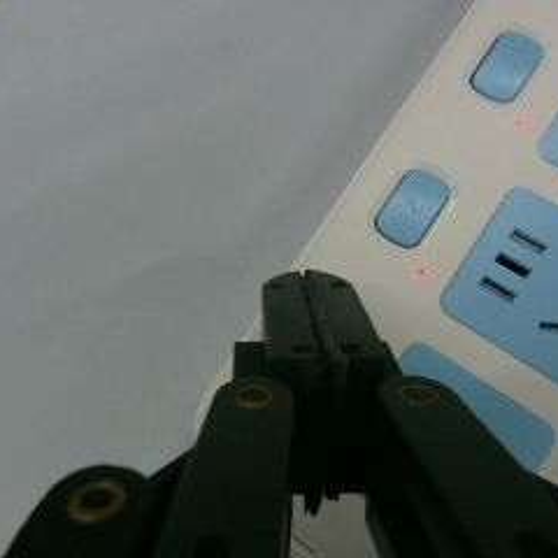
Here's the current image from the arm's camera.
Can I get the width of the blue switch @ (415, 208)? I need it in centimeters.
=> About 1.2 cm.
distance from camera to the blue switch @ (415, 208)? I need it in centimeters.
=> About 11.5 cm.
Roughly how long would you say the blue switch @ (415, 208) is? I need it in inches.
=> About 0.7 in.
